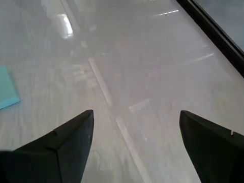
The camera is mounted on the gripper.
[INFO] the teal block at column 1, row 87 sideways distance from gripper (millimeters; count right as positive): -175
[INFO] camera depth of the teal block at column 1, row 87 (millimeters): 228
